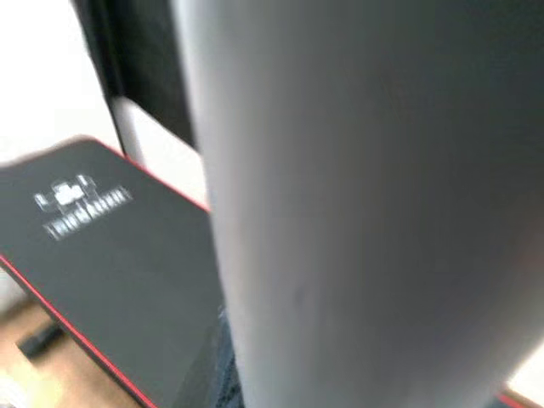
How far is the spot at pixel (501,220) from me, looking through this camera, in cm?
4.2 cm
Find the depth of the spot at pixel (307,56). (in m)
0.035 m
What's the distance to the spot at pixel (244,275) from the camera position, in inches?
2.0 in
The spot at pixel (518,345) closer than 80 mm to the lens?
yes
